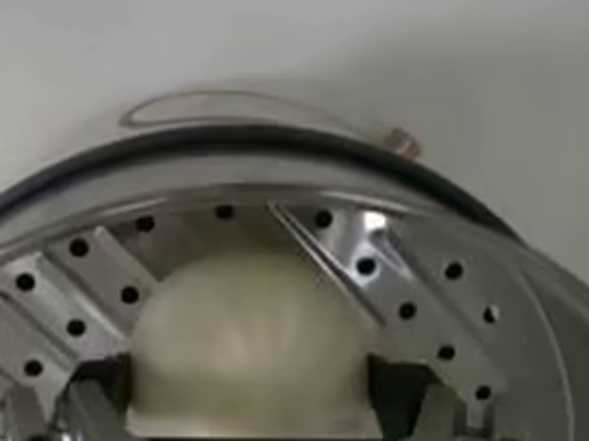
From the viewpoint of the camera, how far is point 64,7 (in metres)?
0.36

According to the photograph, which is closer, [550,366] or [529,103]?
[550,366]

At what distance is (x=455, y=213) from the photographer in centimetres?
19.2

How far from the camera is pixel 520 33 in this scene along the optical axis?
0.41 meters

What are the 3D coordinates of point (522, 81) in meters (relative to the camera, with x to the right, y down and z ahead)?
(0.127, -0.078, 0.420)

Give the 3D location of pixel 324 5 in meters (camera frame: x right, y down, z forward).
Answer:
(0.015, -0.115, 0.386)

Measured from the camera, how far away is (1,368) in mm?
253

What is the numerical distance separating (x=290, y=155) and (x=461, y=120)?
0.809ft

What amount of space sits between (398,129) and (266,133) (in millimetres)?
219

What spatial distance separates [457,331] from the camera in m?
0.28

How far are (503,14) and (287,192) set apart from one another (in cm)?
24.6

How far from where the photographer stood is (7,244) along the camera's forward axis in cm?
19.1

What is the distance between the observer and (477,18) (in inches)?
15.93

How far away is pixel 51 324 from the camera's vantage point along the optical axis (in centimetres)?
25.1

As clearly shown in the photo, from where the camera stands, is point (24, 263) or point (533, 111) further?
point (533, 111)

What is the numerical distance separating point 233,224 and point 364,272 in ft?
0.17

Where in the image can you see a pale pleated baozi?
(248, 333)

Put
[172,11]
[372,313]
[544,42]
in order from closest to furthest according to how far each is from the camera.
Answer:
[372,313]
[172,11]
[544,42]
